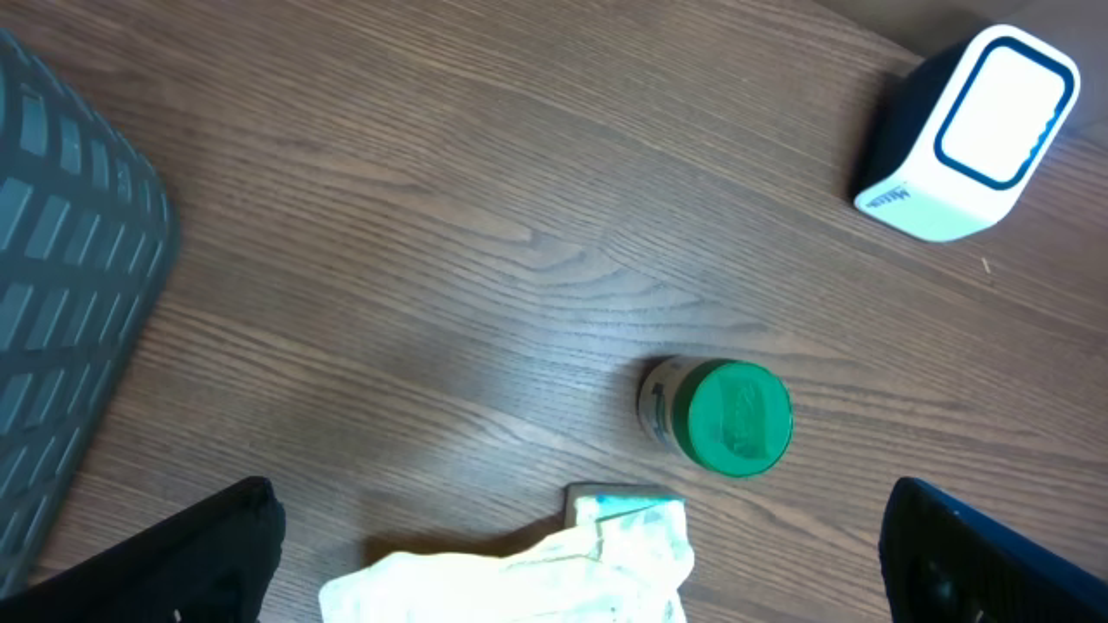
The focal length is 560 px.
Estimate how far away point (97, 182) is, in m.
0.225
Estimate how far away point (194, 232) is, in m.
0.343
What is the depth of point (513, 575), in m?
0.339
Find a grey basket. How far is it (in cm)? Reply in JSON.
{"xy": [70, 260], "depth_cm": 22.1}
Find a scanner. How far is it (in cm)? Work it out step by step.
Position in the image: (968, 128)
Edge pixels: (896, 93), (1033, 174)
Span in pixels = sqrt((1033 - 896)^2 + (174 - 93)^2) = 159 px
Actual span: about 10.8 cm
Distance = focal length * actual span / span in pixels = 560 * 10.8 / 159 = 38.0 cm
